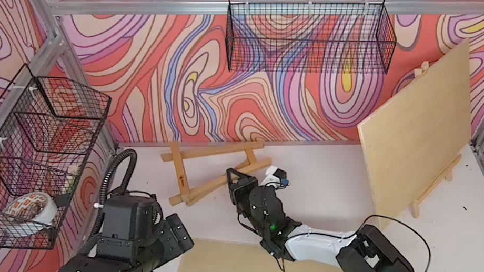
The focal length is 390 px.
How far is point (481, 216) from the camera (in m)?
1.055
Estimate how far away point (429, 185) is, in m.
1.017
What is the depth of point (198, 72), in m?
1.075
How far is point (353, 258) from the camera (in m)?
0.641
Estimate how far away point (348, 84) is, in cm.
111.1
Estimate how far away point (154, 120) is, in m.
1.194
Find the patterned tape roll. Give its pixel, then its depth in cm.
(41, 207), 72.8 cm
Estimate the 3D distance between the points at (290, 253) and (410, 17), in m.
0.658
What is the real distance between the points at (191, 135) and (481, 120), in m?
0.915
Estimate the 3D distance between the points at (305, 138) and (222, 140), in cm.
27.3
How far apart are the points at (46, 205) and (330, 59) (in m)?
0.761
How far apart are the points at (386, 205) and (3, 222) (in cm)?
77.0
